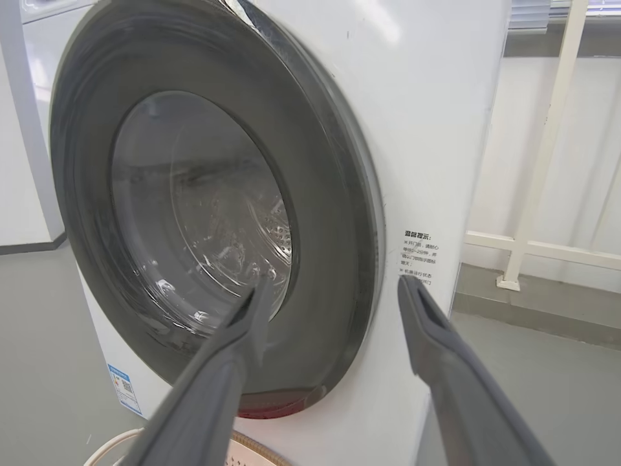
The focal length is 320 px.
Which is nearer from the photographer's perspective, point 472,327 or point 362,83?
point 362,83

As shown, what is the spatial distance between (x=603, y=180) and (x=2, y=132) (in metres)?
2.230

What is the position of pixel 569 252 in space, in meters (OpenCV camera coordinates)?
(0.858, 0.063, 1.001)

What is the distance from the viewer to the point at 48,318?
40.41 inches

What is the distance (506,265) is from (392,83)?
1090 millimetres

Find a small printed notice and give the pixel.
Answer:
(418, 255)

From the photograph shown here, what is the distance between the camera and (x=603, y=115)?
3.132 feet

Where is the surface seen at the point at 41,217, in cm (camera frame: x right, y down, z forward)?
(-126.1, -7.0, 152.6)

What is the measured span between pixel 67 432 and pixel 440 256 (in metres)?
0.811

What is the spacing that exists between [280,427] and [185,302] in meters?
0.227

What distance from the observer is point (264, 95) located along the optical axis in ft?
0.885

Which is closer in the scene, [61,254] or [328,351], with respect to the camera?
[328,351]

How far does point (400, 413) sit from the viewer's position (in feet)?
1.085

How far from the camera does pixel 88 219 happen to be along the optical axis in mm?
463

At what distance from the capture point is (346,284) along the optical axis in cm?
27.5

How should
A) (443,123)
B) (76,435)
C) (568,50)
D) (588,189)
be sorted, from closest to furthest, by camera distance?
(443,123) < (76,435) < (568,50) < (588,189)

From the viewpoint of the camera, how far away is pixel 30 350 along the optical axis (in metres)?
0.873

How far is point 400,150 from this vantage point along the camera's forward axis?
0.863ft
